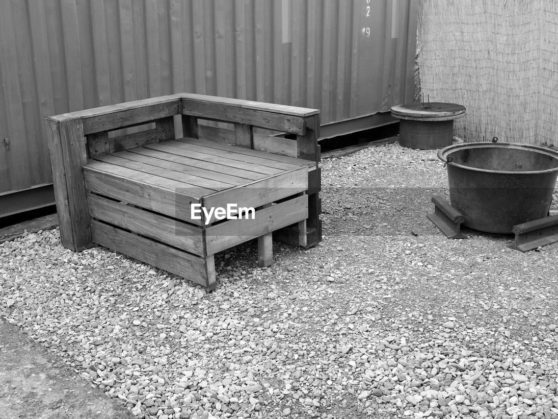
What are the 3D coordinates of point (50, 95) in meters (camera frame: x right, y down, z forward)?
(-1.74, -0.87, 4.97)

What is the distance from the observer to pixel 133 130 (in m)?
5.56

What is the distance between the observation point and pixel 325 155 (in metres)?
7.32

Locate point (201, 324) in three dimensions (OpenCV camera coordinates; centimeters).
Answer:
(-43, 64, 359)

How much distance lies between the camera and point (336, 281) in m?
4.12

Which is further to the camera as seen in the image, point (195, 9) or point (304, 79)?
point (304, 79)

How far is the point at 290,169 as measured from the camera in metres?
4.27

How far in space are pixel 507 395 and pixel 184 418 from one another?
1.43m

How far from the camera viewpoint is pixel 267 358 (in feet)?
10.8

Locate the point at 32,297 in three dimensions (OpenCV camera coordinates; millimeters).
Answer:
(-1490, 529, 3929)

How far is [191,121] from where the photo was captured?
5.21m

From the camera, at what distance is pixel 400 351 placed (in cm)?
329

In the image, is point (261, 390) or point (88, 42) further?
point (88, 42)

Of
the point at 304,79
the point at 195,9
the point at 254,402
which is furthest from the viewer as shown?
the point at 304,79

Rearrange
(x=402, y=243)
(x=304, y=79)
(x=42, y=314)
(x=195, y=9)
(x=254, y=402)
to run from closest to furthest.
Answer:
(x=254, y=402) < (x=42, y=314) < (x=402, y=243) < (x=195, y=9) < (x=304, y=79)

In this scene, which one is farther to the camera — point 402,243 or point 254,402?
point 402,243

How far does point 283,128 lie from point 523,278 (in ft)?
5.99

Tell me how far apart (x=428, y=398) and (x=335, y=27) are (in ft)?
16.7

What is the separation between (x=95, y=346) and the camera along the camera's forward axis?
3.39m

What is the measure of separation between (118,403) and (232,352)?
0.65 meters

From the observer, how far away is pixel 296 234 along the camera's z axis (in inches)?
182

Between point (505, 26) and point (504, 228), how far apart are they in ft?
11.5

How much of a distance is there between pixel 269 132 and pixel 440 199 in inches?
82.9
